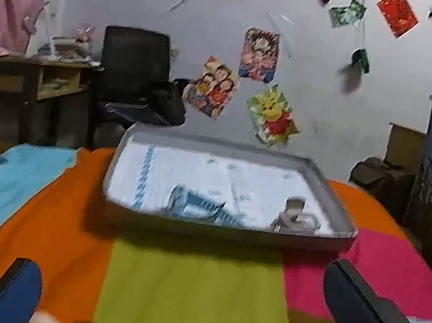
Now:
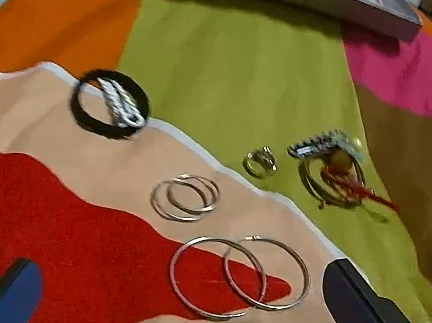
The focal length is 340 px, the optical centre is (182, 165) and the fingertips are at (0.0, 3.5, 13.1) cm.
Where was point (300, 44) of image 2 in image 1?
[243, 281]
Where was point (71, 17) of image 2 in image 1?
[57, 265]
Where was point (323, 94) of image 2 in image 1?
out of view
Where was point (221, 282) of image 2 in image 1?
out of view
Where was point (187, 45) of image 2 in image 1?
[149, 293]
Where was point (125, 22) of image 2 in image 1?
[99, 273]
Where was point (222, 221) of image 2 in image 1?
out of view
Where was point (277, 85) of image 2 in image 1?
out of view
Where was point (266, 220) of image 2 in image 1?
out of view
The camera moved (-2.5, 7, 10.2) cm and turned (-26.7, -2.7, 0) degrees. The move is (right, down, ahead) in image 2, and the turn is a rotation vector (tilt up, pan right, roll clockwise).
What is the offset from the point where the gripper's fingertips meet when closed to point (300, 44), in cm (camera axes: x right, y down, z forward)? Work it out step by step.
In image 1: (243, 281)
Lens distortion: too large to triangulate
Depth by eye ~ 30.6 cm
Right of the camera ~ 11.6 cm
Down from the camera ~ -11.9 cm
Offset = (right, down, depth) - fingertips = (11.6, -11.9, 30.6) - (0.0, 3.5, 13.1) = (11.6, -15.4, 17.5) cm
Would the fingertips close on that exact spot? no
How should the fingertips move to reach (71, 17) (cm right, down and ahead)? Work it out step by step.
In image 1: (57, 265)
Lens distortion: too large to triangulate
Depth by eye ~ 26.4 cm
Right of the camera ~ -9.6 cm
Down from the camera ~ -12.8 cm
Offset = (right, down, depth) - fingertips = (-9.6, -12.8, 26.4) - (0.0, 3.5, 13.1) = (-9.6, -16.3, 13.3) cm
Would the fingertips close on that exact spot? no
